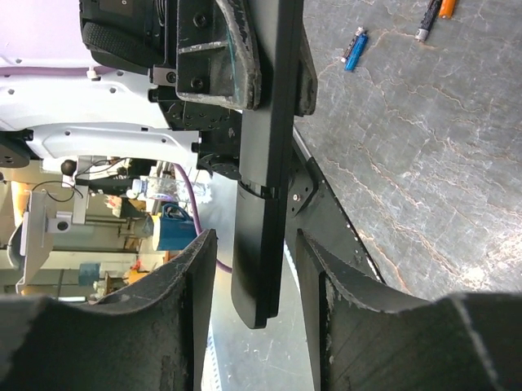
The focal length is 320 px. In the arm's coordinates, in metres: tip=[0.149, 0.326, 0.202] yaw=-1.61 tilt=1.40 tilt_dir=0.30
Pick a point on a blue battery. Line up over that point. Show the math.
Blue battery: at (361, 41)
Spot straight below the gripper: (482, 255)
Error right in the image ≈ -0.072 m
Error up in the image ≈ 0.256 m
Image right, in the arm's axes = (cos(yaw), sin(yaw)) = (cos(-1.61), sin(-1.61)) = (-0.039, -0.999)
Image up, in the arm's axes = (-sin(yaw), cos(yaw)) = (0.999, -0.039)
Move = error right × image right + error up × image up = -0.072 × (-0.039, -0.999) + 0.256 × (0.999, -0.039) = (0.259, 0.062) m
Goal = tip + move = (0.149, 0.326) + (0.259, 0.062) = (0.408, 0.388) m
Length of the move = √(0.259² + 0.062²) = 0.266 m
Lined up already (within 0.02 m)? 0.266 ≥ 0.02, so no
